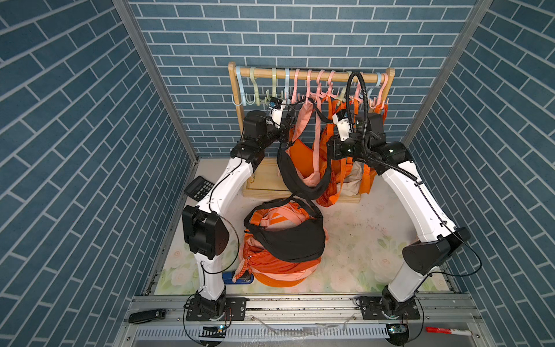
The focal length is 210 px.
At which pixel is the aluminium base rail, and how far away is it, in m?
(446, 322), 0.773 m
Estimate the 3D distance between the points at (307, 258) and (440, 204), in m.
0.656
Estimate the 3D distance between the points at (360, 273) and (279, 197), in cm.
47.3
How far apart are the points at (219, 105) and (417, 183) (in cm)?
88.7
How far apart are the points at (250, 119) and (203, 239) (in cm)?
34.0
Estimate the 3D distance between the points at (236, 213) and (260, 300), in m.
0.389
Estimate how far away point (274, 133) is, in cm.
69.9
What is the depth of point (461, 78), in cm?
82.3
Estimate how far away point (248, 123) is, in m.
0.595
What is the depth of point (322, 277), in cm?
82.7
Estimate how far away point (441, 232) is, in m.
0.446
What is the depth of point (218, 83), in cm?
92.8
